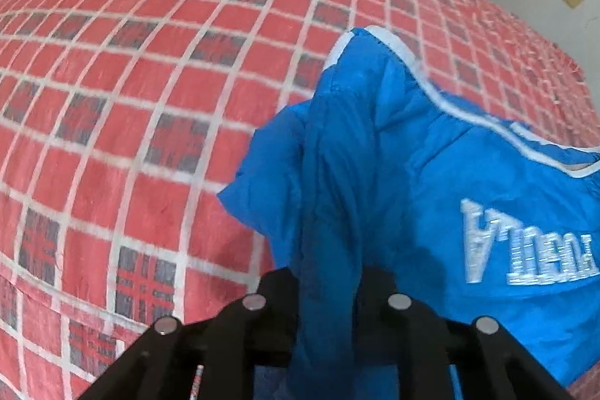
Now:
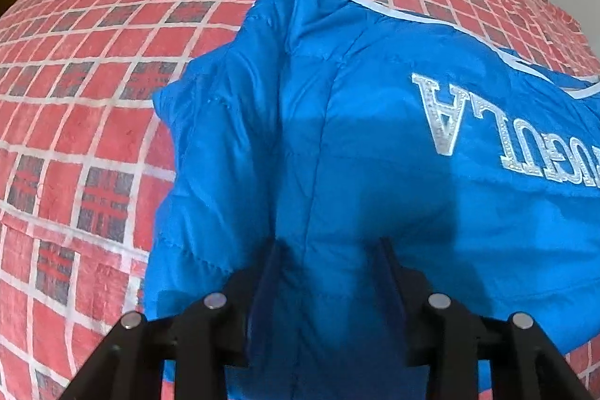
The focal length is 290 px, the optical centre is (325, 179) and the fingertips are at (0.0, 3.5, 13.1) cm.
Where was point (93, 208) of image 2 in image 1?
[132, 294]
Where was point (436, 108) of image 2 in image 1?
[474, 236]
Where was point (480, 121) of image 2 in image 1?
[501, 243]
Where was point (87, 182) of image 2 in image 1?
[120, 264]
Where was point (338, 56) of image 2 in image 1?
[410, 168]
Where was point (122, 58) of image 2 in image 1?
[141, 102]
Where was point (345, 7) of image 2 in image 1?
[415, 94]
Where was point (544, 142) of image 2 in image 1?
[544, 245]
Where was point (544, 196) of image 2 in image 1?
[536, 304]
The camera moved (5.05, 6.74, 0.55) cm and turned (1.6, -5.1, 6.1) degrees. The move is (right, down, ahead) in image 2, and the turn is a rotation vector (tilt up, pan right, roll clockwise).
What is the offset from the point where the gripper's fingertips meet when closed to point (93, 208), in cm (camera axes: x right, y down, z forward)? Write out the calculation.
Match in image 1: (132, 294)
Lens distortion: too large to triangulate
Depth ~ 14.0 cm
Right of the camera ~ -14.7 cm
Down from the camera ~ 1.8 cm
From the fingertips = (right, down, depth) - fingertips = (-14.7, 1.8, 14.0) - (0.0, 3.5, 13.1) = (-14.7, -1.7, 0.9) cm
Would closing now pinch that exact spot? no
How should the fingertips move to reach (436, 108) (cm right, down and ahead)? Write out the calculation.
Match in image 1: (474, 236)
Lens distortion: too large to triangulate
Depth ~ 14.5 cm
Right of the camera ~ 6.0 cm
Down from the camera ~ -3.8 cm
From the fingertips = (right, down, depth) - fingertips = (6.0, -3.8, 14.5) - (0.0, 3.5, 13.1) = (6.0, -7.3, 1.4) cm
Would closing now pinch that exact spot? no
